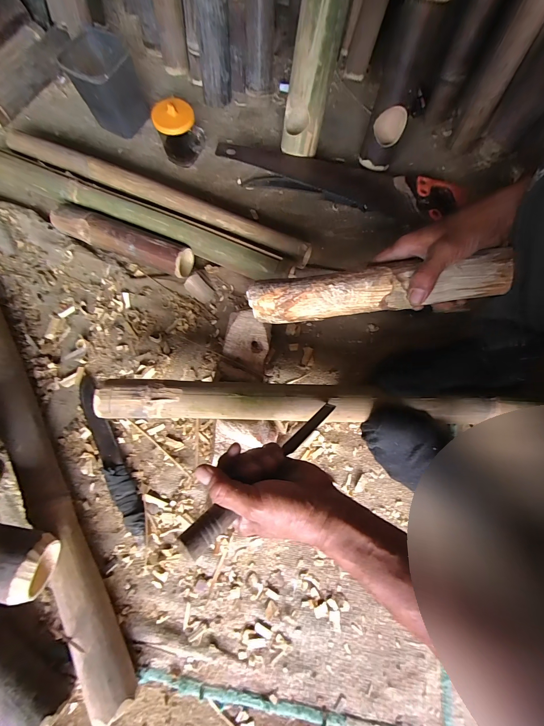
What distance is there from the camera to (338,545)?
0.264 metres

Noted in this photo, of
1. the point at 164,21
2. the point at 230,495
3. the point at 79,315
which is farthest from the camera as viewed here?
the point at 164,21

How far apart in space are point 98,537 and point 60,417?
197 millimetres

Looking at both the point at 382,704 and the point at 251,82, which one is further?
the point at 251,82

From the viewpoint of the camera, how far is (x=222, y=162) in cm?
64.0

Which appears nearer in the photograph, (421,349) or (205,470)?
(205,470)

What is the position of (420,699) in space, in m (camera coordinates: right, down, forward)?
(0.191, 0.432, 0.386)

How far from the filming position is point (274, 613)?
0.416 metres

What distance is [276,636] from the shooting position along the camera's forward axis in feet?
1.343

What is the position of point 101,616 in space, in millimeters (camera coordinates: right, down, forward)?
(-221, 327, 389)

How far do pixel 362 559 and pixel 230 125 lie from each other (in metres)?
0.823

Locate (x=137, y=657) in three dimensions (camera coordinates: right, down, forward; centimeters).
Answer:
(-17.9, 39.2, 40.1)

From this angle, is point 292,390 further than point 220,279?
No

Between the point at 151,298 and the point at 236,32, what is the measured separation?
565 millimetres

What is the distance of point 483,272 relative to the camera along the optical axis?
32.9 cm

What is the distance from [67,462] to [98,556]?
148 millimetres

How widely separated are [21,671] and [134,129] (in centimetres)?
92.1

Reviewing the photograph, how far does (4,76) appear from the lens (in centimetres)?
62.1

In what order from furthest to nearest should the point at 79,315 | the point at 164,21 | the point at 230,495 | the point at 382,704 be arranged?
the point at 164,21
the point at 79,315
the point at 382,704
the point at 230,495

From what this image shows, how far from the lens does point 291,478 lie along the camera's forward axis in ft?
0.996

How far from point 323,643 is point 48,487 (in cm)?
43.7

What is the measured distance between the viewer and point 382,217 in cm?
58.5

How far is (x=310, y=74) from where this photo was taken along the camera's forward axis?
50.3 cm
